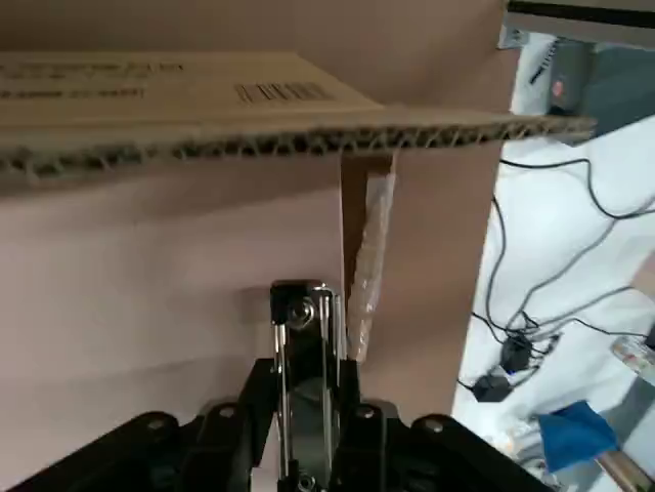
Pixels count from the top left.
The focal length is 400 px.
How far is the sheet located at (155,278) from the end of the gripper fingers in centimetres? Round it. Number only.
7

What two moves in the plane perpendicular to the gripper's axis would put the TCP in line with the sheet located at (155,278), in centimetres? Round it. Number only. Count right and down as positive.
[-6, -4]

